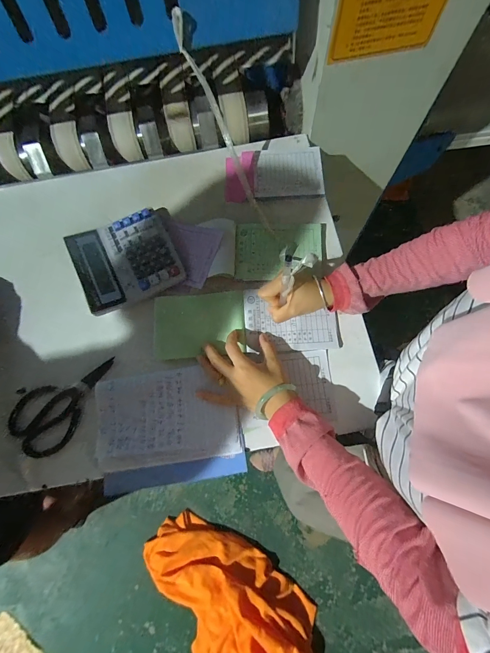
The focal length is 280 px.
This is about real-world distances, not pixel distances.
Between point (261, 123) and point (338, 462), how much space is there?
2.059ft

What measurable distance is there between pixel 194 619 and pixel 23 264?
4.287ft

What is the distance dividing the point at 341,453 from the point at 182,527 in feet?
3.44

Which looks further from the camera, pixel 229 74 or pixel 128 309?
pixel 229 74

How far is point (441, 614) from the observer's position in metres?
0.21

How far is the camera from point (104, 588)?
1062 mm

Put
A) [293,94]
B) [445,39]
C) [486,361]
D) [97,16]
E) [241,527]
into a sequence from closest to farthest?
1. [486,361]
2. [97,16]
3. [445,39]
4. [293,94]
5. [241,527]

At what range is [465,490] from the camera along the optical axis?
0.573 ft

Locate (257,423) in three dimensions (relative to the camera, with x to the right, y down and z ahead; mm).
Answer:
(18, 143, 417)

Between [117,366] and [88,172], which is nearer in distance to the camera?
[117,366]

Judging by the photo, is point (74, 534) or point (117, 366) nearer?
point (117, 366)

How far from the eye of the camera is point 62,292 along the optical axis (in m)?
0.48

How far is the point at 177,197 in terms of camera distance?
542 millimetres

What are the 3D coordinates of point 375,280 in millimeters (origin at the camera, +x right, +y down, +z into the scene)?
(184, -66, 399)

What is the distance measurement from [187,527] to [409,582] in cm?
107.3

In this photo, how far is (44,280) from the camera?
492 millimetres

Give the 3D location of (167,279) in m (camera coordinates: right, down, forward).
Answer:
(-0.128, -0.078, 0.465)

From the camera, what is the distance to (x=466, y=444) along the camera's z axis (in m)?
0.20

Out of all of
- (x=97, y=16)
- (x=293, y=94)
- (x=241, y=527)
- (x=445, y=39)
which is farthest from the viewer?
(x=241, y=527)

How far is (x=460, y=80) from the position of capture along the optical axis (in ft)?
3.04

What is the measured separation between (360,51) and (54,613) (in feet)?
6.00

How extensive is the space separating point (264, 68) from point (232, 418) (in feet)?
2.26

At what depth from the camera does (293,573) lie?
3.518 ft
